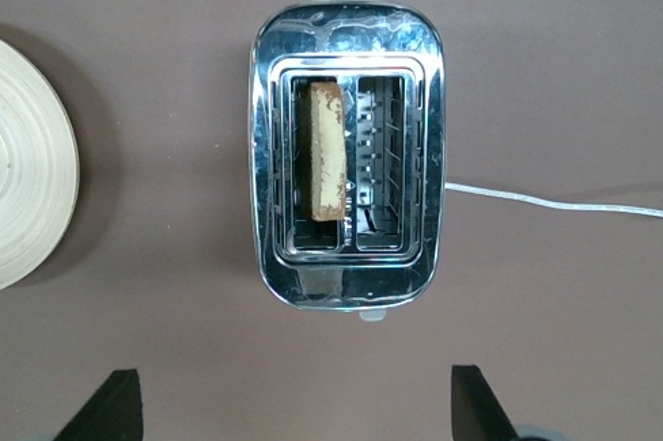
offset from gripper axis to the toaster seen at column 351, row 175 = 2.9 cm right, 3.7 cm up
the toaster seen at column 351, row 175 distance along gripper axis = 26.1 cm
